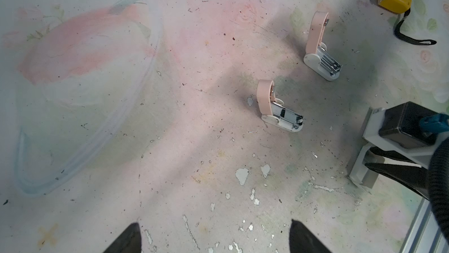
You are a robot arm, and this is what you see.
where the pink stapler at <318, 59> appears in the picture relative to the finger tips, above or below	above
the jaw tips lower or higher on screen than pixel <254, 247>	higher
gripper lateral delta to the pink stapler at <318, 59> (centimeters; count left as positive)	-16.3
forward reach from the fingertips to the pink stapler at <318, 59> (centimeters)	23.6
